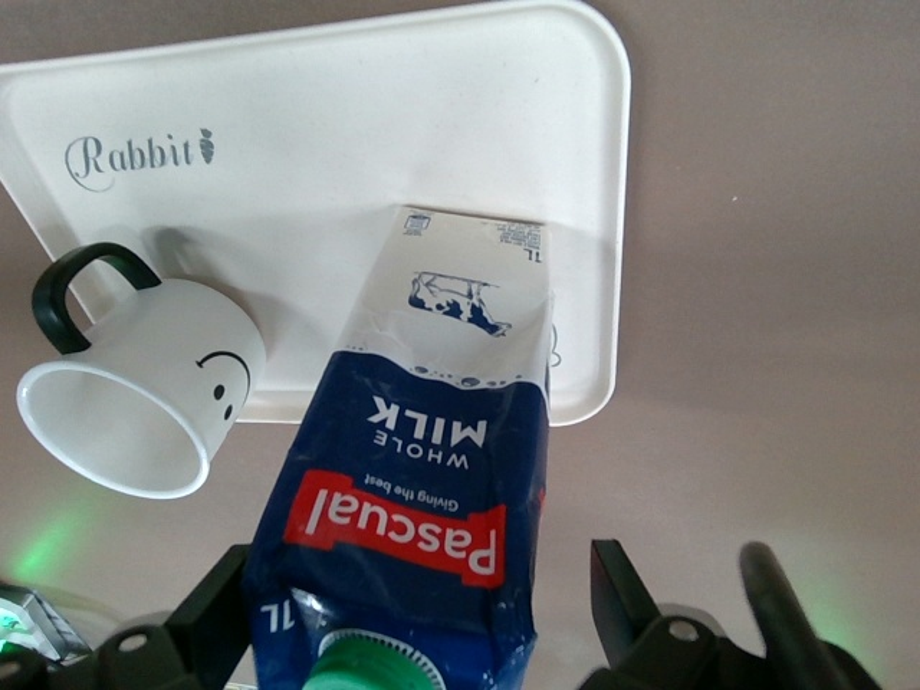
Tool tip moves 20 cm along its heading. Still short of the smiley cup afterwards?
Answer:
no
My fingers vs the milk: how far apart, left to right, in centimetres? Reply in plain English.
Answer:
Around 0.2 cm to the right.
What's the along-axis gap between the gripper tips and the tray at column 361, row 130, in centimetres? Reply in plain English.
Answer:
Approx. 10.6 cm.
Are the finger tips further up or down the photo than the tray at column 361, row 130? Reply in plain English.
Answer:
The finger tips are further down in the photo.
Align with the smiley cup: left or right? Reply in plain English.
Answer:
For the smiley cup, it's left.
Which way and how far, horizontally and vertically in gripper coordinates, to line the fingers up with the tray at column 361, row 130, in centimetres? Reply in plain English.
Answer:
Go 3.4 cm to the left and 14.7 cm up.
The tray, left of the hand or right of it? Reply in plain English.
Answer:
For the tray, it's left.
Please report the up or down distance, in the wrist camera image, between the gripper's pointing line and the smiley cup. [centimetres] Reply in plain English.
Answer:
Nudge it 2.7 cm up.
